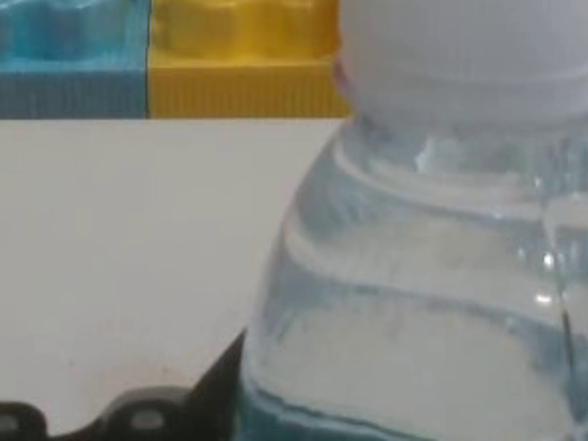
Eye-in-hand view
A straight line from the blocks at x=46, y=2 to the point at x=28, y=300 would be 41 centimeters long.
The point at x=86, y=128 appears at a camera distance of 49 centimeters.
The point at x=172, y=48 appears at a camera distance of 80 centimeters.
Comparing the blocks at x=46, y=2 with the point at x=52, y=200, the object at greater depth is the blocks at x=46, y=2.
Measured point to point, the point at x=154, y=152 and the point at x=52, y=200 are 5 centimeters apart.
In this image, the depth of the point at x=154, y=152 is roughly 48 centimeters.
